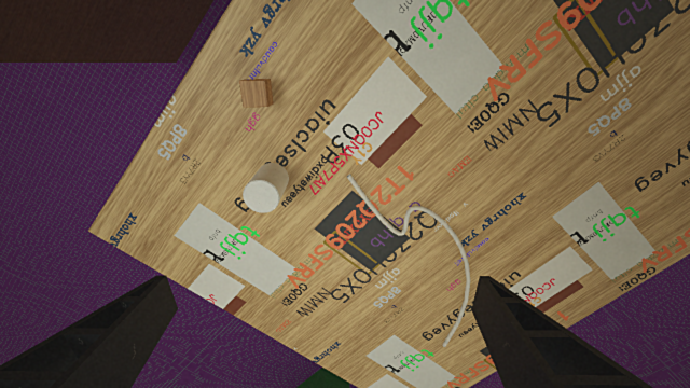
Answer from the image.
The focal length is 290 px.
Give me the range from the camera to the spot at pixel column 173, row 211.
0.421 m

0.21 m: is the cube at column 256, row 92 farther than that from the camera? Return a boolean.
true

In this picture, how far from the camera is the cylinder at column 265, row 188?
0.336 m

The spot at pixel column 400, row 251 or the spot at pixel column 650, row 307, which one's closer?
the spot at pixel column 400, row 251

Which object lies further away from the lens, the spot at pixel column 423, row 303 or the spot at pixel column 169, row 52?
the spot at pixel column 169, row 52

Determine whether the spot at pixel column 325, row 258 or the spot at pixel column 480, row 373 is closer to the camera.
the spot at pixel column 325, row 258

